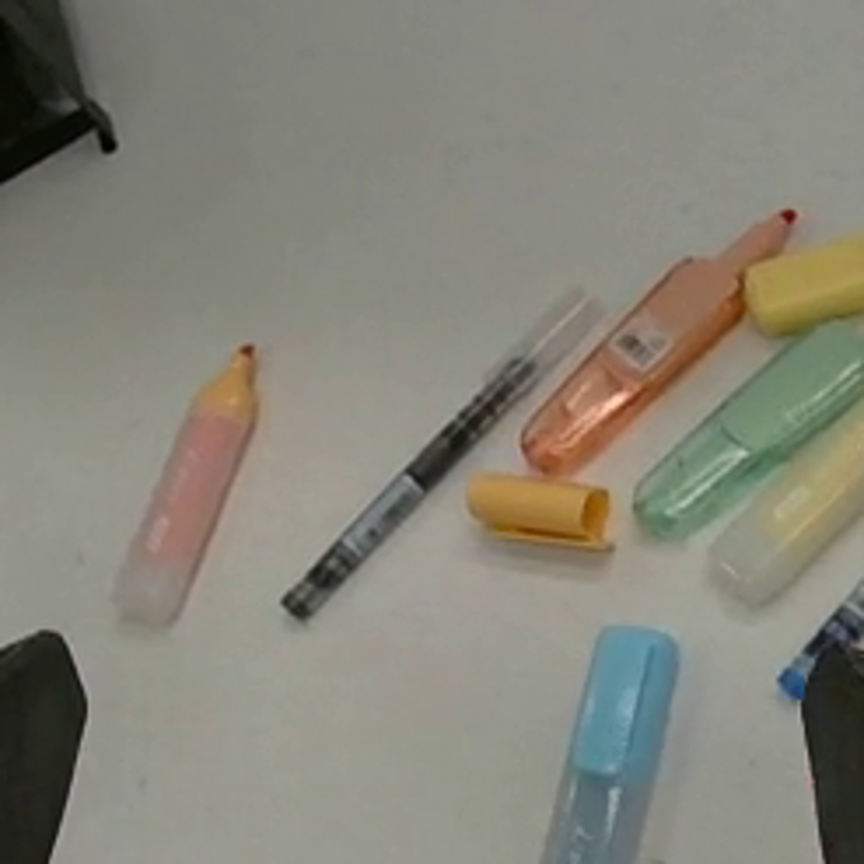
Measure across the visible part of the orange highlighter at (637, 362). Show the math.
Physical size: about 11.6 cm
Edges: (533, 466), (788, 212)
Size in pixels = sqrt((788 - 533)^2 + (466 - 212)^2) = 360 px
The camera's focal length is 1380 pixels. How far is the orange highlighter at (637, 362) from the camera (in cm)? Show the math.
Depth = focal length * physical size / size in pixels = 1380 * 11.6 / 360 = 44.5 cm
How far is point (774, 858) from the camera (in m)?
0.366
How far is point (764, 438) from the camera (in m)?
0.404
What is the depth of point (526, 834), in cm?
39.1
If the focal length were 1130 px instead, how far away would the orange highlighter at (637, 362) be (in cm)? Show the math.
Depth = focal length * physical size / size in pixels = 1130 * 11.6 / 360 = 36.4 cm
